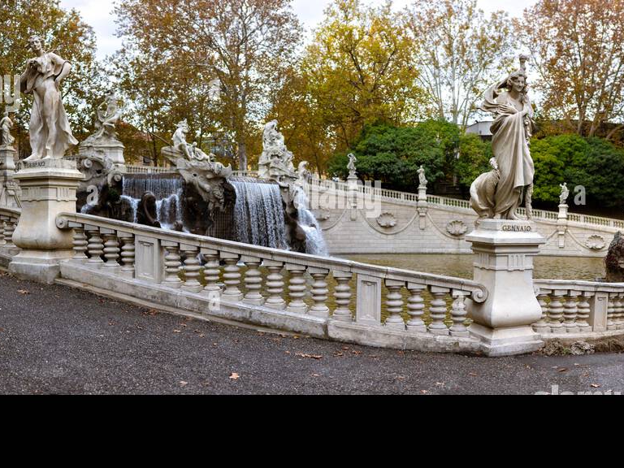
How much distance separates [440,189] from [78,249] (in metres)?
34.6

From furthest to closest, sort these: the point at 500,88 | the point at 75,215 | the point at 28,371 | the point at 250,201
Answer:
the point at 250,201
the point at 75,215
the point at 500,88
the point at 28,371

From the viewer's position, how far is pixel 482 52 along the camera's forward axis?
41.0m

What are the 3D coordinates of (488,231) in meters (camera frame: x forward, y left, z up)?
(6.91, -2.06, 0.02)

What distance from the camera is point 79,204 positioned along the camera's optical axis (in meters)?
18.9

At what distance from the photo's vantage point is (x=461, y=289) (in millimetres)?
7029

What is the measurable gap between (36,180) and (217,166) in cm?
1217

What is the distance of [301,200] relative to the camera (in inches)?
1074

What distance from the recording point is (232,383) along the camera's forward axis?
512cm

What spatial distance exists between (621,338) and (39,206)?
27.8 ft

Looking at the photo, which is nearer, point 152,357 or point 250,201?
point 152,357

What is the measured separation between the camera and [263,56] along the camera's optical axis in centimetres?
3490

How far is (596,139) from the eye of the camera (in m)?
38.9

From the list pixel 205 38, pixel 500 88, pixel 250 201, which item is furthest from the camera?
pixel 205 38

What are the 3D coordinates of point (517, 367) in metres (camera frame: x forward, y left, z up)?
(6.22, -2.15, -1.40)

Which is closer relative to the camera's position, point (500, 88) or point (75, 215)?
point (500, 88)

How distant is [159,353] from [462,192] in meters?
37.3

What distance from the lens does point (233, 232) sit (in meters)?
21.5

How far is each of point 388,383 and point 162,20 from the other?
3296cm

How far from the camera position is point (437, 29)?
41416 mm

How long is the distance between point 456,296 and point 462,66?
124 ft

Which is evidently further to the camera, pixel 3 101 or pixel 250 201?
pixel 3 101

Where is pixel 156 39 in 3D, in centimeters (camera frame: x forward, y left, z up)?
(3466, 883, 1108)
